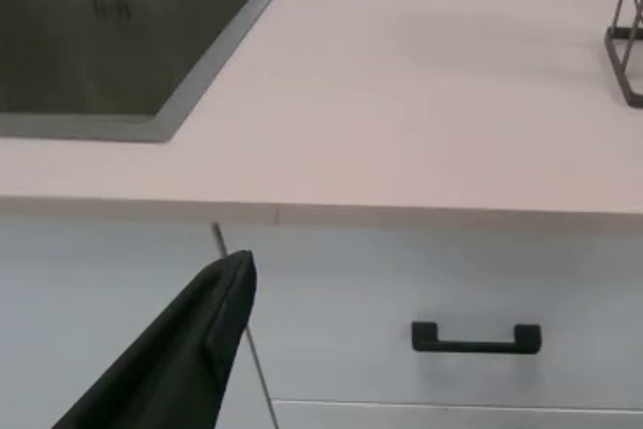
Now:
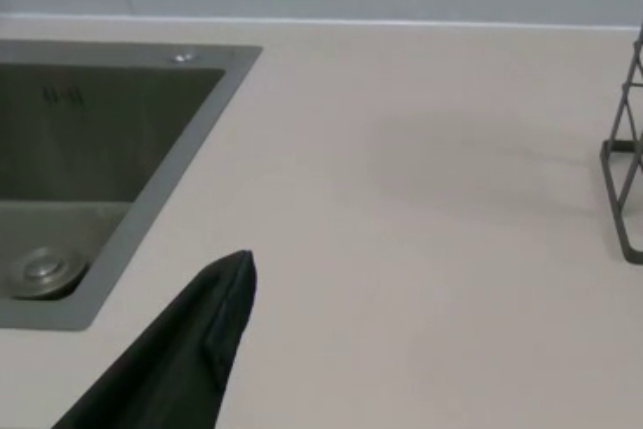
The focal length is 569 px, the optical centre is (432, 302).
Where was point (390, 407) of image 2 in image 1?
[431, 185]
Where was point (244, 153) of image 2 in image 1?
[286, 36]
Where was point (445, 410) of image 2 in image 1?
[479, 188]
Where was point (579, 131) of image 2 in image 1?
[584, 23]
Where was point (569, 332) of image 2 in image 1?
[581, 145]
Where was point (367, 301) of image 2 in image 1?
[406, 125]
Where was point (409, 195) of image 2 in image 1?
[436, 63]
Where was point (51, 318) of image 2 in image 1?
[133, 132]
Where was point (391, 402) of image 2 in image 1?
[432, 182]
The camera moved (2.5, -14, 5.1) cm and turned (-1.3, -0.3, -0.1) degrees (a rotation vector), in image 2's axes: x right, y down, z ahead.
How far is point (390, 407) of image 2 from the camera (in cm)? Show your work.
Same point in image 1: (431, 185)
Lens distortion: small
Without the rotation = (431, 185) rotated by (1.3, 0.3, 0.1) degrees = (434, 171)
Disparity in y = 171 - 407 = -236 px
Pixels from centre = 171 - 302 = -131 px
Depth = (focal length × move down - pixels from centre × move ahead) / disparity = (569 × (-14) - (-131) × 5.1) / (-236) = (-7966 - (-668.1)) / (-236) = -7297.9 / (-236) = 30.9 cm
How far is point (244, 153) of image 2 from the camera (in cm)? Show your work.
Same point in image 1: (286, 36)
Lens distortion: small
Without the rotation = (286, 36) rotated by (1.3, 0.3, 0.1) degrees = (288, 20)
Disparity in y = 20 - 153 = -133 px
Pixels from centre = 20 - 302 = -282 px
Depth = (focal length × move down - pixels from centre × move ahead) / disparity = (569 × (-14) - (-282) × 5.1) / (-133) = (-7966 - (-1438.2)) / (-133) = -6527.8 / (-133) = 49.1 cm
